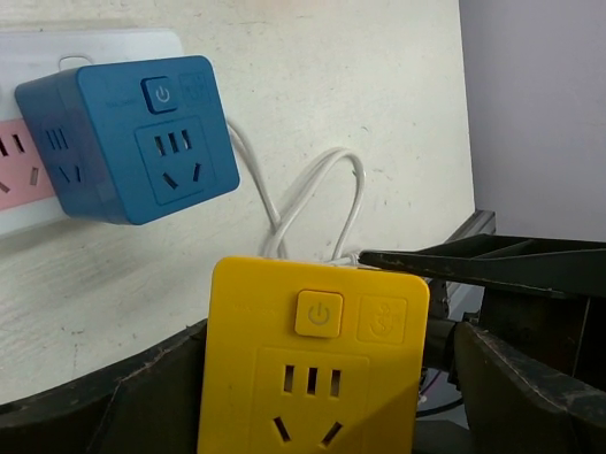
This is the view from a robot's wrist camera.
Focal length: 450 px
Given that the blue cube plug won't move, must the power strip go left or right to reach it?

right

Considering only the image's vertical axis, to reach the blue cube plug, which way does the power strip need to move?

down

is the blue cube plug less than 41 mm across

no

